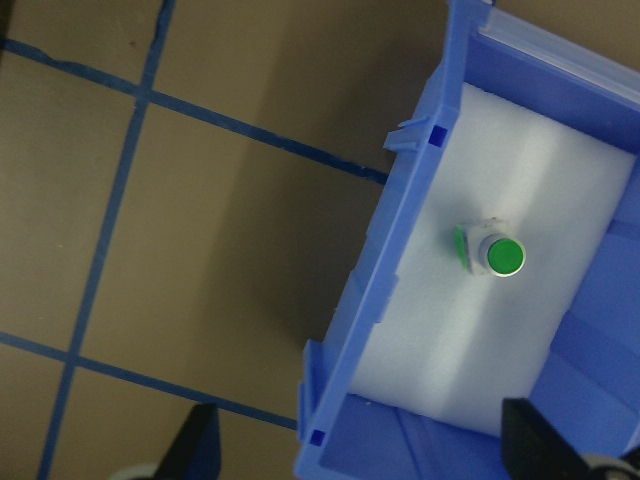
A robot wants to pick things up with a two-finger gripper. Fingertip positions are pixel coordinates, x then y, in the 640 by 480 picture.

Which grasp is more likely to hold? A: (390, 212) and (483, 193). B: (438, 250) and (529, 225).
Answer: B

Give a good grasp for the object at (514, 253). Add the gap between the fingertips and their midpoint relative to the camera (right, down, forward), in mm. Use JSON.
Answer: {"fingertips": [[471, 288], [512, 218]], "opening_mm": 59, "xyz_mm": [125, 11, 345]}

